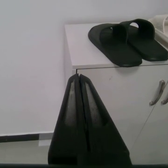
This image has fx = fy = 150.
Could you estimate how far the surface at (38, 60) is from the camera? approx. 54.8 cm
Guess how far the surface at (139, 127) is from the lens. approx. 49.4 cm
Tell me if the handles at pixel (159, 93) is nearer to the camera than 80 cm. yes
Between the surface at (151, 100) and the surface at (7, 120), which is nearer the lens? the surface at (151, 100)
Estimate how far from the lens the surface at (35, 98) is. approx. 65.5 cm
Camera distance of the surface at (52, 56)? approx. 54.8 cm
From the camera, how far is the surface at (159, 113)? approx. 46.0 cm
